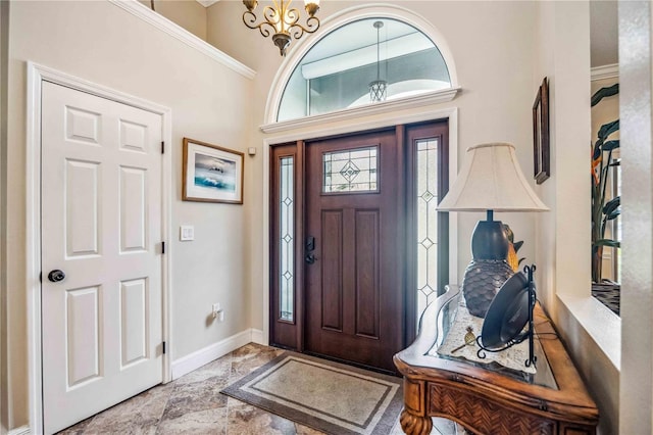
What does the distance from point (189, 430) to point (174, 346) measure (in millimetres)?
783

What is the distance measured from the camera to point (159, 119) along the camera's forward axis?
2422mm

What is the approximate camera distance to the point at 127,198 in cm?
221

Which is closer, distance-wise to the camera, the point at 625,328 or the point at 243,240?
the point at 625,328

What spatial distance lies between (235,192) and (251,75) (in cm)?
121

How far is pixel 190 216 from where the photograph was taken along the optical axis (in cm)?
265

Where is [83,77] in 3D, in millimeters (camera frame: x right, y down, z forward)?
(-1521, -877, 1983)

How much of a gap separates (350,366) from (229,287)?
1319mm

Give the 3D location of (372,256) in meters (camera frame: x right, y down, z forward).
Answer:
(0.39, 0.33, 2.68)

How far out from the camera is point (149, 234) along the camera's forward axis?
7.74 feet

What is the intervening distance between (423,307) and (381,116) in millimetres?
1569

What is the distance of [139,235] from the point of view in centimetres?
229

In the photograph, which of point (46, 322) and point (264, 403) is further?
point (264, 403)

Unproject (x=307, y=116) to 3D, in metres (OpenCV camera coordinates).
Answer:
(-0.17, -0.92, 2.89)

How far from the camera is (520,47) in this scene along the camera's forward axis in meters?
2.14

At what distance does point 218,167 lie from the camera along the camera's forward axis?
9.48ft

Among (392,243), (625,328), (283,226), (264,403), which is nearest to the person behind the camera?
(625,328)

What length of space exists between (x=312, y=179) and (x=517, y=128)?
1.67 meters

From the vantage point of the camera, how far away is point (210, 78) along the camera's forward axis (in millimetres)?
2820

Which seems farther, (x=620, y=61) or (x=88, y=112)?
(x=88, y=112)

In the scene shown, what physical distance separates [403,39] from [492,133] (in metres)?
1.10

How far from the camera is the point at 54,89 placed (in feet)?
6.09

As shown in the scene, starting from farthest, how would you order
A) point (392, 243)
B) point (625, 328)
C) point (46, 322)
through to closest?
point (392, 243) → point (46, 322) → point (625, 328)
